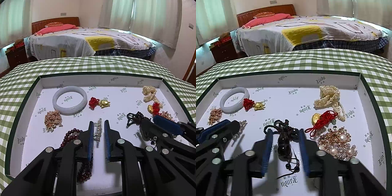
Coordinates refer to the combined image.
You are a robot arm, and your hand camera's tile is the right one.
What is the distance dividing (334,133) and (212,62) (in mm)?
2662

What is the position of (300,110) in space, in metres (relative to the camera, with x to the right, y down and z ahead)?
(0.010, 0.019, 0.177)

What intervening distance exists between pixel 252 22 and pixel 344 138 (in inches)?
88.32

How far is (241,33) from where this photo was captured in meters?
1.312

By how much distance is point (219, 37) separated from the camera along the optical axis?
1554 millimetres

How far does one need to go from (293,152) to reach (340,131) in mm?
66

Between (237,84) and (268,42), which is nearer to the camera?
(237,84)

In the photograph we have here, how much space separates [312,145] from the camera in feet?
0.288

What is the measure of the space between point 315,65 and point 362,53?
10.80 inches

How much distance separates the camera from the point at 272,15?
1.712 meters

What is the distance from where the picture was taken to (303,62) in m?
0.283

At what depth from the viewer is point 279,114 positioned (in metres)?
0.175

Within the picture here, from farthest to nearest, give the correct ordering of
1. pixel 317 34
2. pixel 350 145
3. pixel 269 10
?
1. pixel 269 10
2. pixel 317 34
3. pixel 350 145

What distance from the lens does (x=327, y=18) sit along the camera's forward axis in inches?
43.14

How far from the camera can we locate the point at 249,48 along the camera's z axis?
1112mm

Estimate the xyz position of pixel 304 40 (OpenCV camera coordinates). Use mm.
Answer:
(56, -281, 489)

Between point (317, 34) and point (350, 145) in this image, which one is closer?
point (350, 145)
